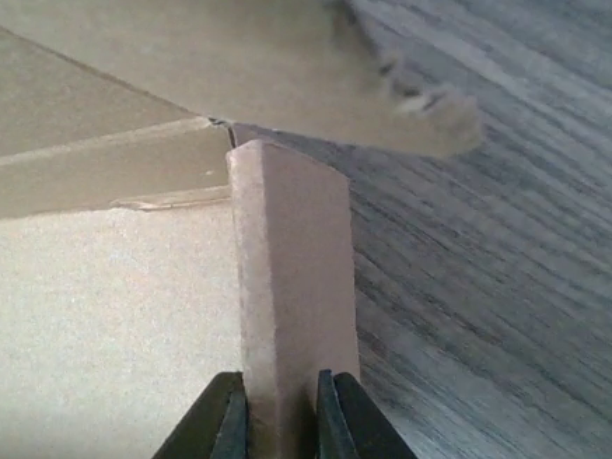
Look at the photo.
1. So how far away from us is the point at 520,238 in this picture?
Around 17.3 centimeters.
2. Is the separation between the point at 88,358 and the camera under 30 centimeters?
Yep.
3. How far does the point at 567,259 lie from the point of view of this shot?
Around 17.0 centimeters.
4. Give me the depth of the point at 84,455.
Around 16.0 centimeters.
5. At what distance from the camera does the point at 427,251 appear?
Around 17.8 centimeters.
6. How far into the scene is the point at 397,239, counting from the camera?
Around 18.0 centimeters.
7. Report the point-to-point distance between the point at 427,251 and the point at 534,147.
Around 4.7 centimeters.
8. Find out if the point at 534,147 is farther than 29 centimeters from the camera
Nope.
